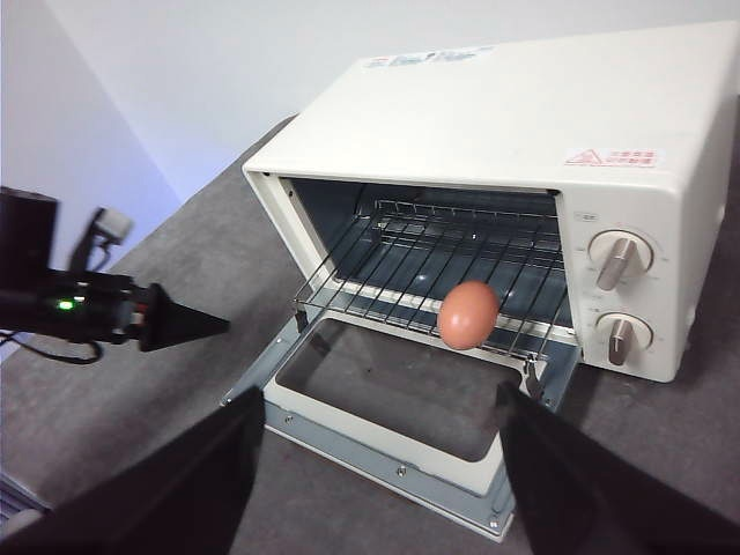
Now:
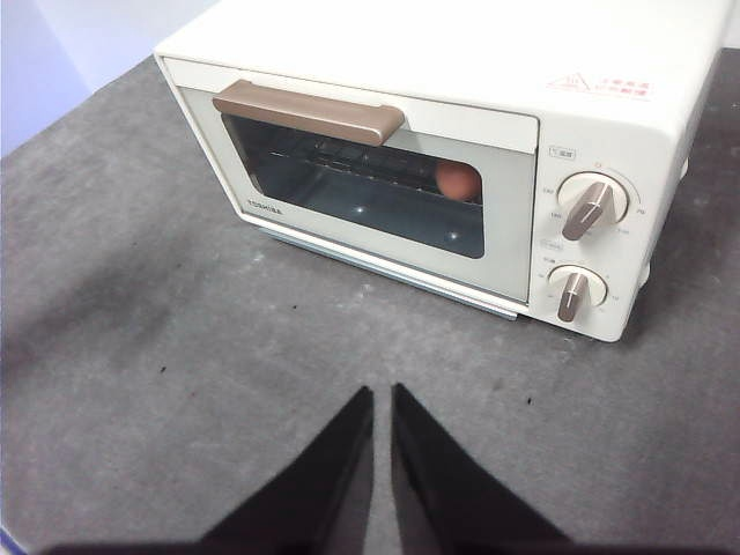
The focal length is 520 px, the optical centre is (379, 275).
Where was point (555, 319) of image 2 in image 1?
[608, 364]
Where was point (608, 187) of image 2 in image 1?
[631, 242]
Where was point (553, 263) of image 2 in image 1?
[597, 312]
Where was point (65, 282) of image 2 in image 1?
[172, 365]
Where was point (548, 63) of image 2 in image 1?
[565, 143]
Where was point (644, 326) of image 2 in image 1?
[702, 366]
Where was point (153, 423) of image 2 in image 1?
hidden
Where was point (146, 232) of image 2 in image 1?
[237, 316]
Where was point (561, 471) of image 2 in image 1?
hidden
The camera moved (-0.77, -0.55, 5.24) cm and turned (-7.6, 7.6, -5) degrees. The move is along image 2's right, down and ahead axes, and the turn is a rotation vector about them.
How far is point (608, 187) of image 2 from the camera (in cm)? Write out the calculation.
Same point in image 1: (631, 242)
Lens distortion: small
With the camera's turn undone = (631, 242) rotated by (7.6, -7.6, 5) degrees = (558, 194)
Parallax in x = 558 - 608 = -50 px
Pixels from centre = 558 - 379 = 179 px
Depth = (focal length * move right - pixels from centre * move ahead) / parallax = (520 * (-0.77) - 179 * 5.24) / (-50) = (-400.4 - 937.96) / (-50) = -1338.36 / (-50) = 26.8 cm
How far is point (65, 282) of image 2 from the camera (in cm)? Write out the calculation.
Same point in image 1: (172, 365)
Lens distortion: small
With the camera's turn undone = (172, 365) rotated by (7.6, -7.6, 5) degrees = (86, 276)
Parallax in x = 86 - 65 = 21 px
Pixels from centre = 86 - 379 = -293 px
Depth = (focal length * move right - pixels from centre * move ahead) / parallax = (520 * (-0.77) - (-293) * 5.24) / 21 = (-400.4 - (-1535.32)) / 21 = 1134.92 / 21 = 54.0 cm
